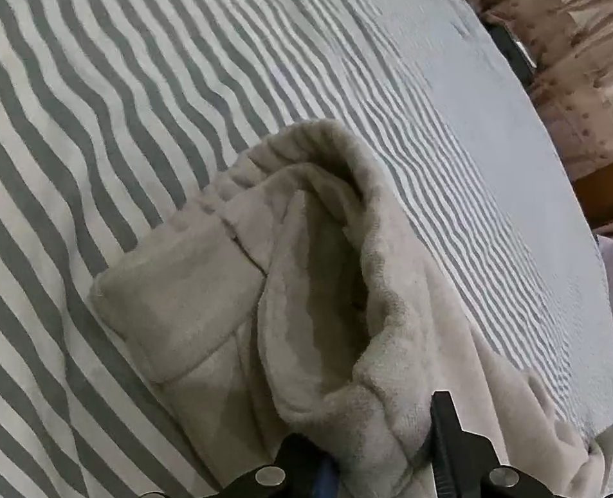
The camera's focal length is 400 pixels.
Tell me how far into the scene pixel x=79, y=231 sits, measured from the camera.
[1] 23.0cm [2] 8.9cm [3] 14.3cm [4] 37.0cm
3
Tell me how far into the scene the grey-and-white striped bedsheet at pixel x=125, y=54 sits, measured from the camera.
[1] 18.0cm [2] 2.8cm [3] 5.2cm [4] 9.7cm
1
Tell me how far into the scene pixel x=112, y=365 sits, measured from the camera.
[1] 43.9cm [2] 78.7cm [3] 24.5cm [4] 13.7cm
4
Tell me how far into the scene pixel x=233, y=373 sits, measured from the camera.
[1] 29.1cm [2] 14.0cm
2
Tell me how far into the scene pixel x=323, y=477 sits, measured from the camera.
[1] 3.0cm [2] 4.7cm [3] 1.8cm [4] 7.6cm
4
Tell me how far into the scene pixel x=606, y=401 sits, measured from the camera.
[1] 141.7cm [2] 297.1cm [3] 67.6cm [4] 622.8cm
3
